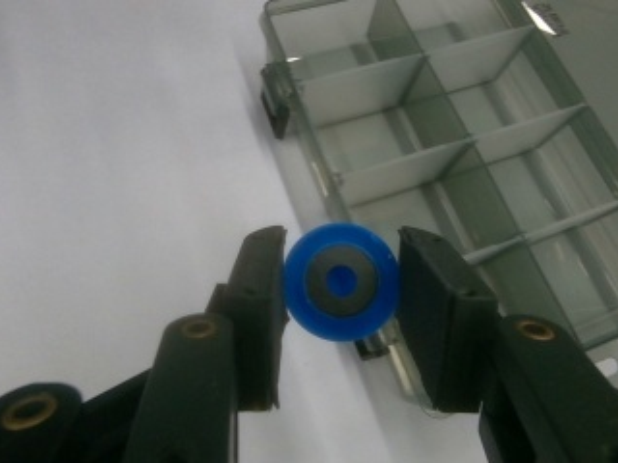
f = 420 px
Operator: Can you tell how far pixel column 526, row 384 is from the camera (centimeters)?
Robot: 5.6cm
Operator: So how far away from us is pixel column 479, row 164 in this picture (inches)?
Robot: 7.2in
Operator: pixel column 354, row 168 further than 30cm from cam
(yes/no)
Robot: no
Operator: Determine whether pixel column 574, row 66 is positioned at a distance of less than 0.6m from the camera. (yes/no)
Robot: yes
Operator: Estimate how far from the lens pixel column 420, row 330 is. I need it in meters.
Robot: 0.079m
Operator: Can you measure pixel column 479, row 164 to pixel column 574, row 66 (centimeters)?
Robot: 13.5cm
